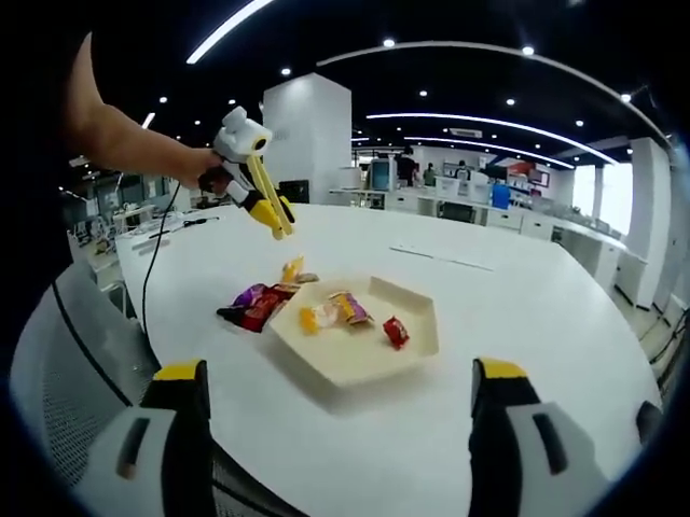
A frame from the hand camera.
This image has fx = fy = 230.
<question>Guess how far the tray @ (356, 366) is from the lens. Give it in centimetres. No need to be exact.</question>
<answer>approx. 23 cm</answer>
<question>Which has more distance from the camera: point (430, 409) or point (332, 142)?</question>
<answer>point (332, 142)</answer>
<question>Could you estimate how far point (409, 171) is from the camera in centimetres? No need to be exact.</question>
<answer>approx. 381 cm</answer>
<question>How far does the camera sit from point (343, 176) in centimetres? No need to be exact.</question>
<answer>approx. 279 cm</answer>
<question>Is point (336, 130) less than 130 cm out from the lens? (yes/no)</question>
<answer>no</answer>
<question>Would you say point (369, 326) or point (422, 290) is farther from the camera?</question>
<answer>point (422, 290)</answer>
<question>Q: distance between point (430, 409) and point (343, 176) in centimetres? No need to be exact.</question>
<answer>approx. 291 cm</answer>
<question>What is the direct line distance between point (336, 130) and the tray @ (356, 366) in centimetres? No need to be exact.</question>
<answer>approx. 351 cm</answer>
